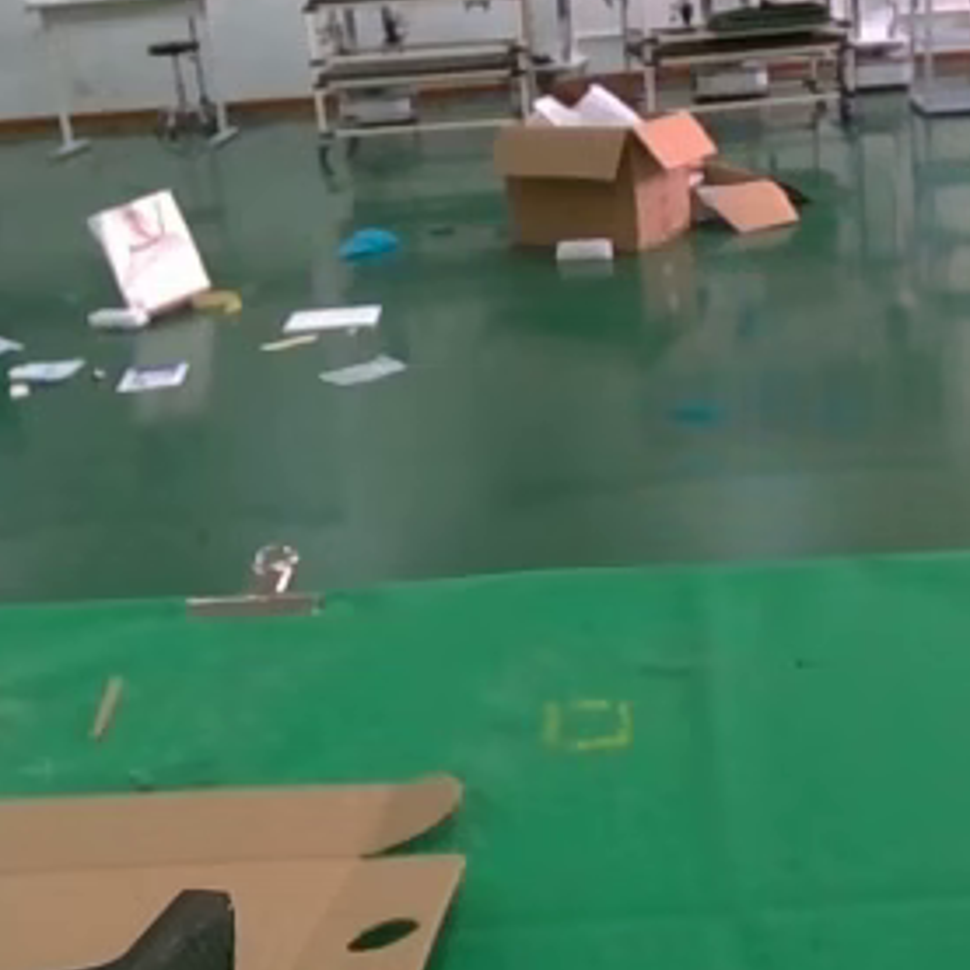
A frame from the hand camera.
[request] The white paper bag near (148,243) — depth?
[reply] Approx. 157.0 inches.
